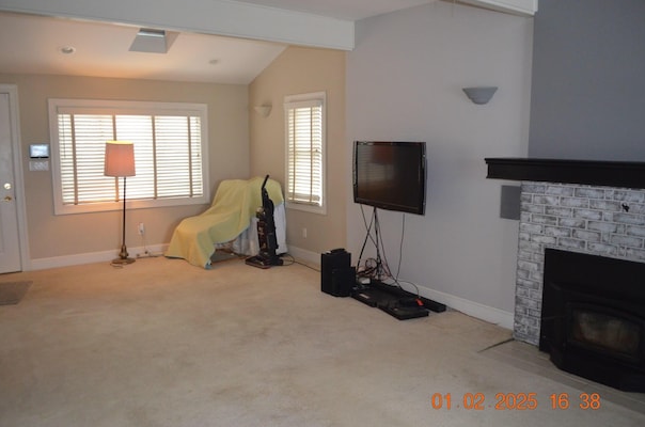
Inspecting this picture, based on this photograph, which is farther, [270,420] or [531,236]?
[531,236]

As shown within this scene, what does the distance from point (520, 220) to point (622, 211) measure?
2.35 ft

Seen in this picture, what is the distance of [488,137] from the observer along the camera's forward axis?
4.12 meters

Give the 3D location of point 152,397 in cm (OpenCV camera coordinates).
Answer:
(-100, 108, 310)

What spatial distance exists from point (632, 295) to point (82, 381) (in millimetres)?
3427

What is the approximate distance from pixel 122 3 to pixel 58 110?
101 inches

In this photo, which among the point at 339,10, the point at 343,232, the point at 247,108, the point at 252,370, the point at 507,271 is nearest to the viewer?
the point at 252,370

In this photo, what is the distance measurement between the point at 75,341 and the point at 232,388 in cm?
152

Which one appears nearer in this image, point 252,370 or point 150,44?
point 252,370

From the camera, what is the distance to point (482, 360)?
3559 mm

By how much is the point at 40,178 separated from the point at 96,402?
149 inches

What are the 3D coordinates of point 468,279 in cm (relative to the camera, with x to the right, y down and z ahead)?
(123, 55, 442)

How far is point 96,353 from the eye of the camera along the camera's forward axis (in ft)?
12.2

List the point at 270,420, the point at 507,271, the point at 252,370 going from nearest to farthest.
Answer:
the point at 270,420
the point at 252,370
the point at 507,271

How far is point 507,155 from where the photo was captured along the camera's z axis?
3.99 m

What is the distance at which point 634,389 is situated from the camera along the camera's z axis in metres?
3.09

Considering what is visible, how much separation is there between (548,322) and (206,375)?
2.31 meters

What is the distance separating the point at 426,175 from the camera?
4.50 metres

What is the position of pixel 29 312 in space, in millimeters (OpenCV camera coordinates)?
(-2564, 864, 4606)

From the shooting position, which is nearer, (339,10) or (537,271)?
(537,271)

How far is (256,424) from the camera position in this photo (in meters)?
2.79

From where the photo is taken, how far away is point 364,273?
5.39 metres

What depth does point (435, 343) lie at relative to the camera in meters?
3.85
